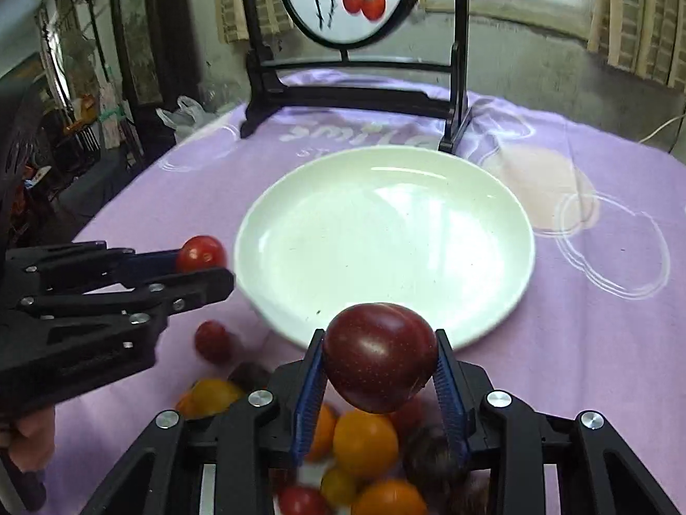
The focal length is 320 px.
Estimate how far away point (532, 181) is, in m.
0.34
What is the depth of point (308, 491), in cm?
14.5
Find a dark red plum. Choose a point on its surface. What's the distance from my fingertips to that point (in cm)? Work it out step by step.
Where the fingertips would meet: at (383, 345), depth ≈ 12.9 cm
Dark red plum: at (379, 356), depth ≈ 8.9 cm
Ahead = object depth − fingertip depth = 8.9 − 12.9 = -4.0 cm
Right of the fingertips ≈ -0.1 cm
Down from the fingertips ≈ -0.8 cm
Distance = √(ahead² + right² + down²) = √((-4.0)² + (-0.1)² + (-0.8)²) = 4.1 cm
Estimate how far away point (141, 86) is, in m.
1.16
